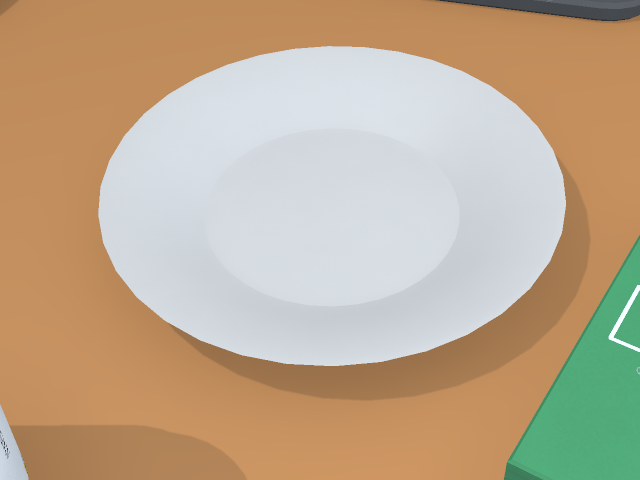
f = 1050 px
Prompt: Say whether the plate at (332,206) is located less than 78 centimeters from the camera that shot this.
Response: yes

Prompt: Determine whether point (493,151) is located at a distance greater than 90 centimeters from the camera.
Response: no

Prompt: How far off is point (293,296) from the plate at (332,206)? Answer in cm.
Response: 4.8 centimeters

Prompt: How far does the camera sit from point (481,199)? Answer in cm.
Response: 40.1 centimeters

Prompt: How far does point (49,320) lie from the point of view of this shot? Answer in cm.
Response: 37.5 centimeters

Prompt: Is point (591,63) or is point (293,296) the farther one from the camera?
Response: point (591,63)

